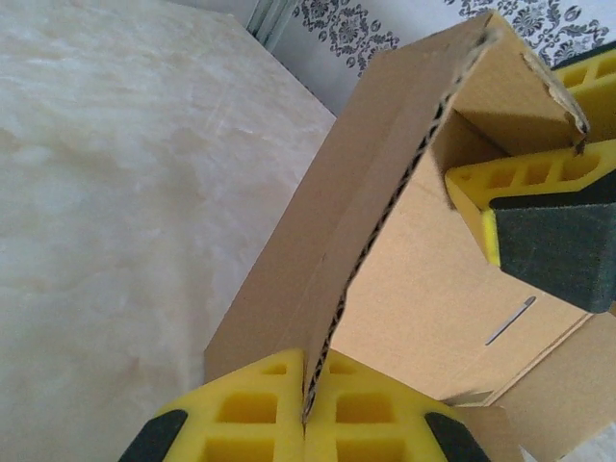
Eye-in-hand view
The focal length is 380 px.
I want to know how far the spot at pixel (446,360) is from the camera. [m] about 0.224 meters
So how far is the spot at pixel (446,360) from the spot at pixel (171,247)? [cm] about 17.2 centimeters
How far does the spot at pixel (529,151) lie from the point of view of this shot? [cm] about 14.3 centimeters
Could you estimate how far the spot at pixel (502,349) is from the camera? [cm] about 23.5 centimeters
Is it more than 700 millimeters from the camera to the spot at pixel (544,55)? no
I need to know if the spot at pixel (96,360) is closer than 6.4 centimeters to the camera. no
